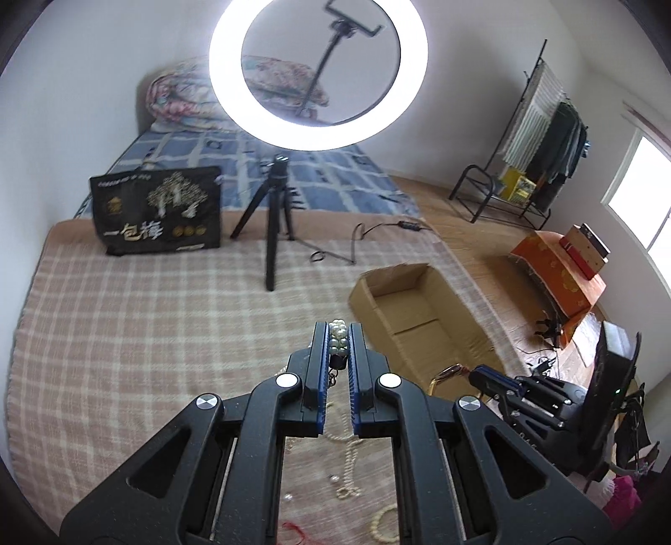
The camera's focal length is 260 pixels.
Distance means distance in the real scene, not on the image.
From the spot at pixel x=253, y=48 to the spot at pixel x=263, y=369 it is 58.2 inches.
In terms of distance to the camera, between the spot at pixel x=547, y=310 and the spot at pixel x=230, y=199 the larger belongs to the spot at pixel x=547, y=310.
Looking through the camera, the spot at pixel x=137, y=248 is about 13.5 inches away.
